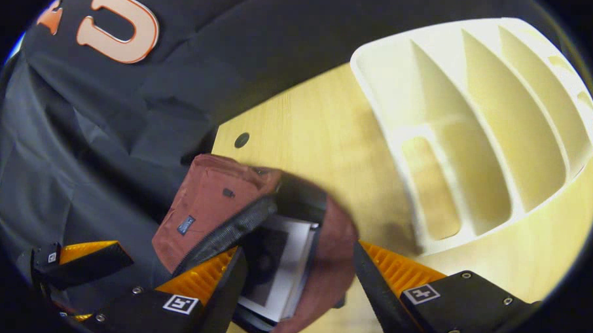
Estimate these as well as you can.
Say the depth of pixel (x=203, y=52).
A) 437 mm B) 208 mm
A
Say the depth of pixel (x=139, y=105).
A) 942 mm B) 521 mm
B
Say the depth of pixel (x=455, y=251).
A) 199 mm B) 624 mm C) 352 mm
A
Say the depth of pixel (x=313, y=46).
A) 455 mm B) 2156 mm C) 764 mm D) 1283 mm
A
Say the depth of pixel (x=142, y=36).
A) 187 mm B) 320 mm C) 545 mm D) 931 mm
B
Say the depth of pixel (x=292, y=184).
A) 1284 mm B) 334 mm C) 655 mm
B
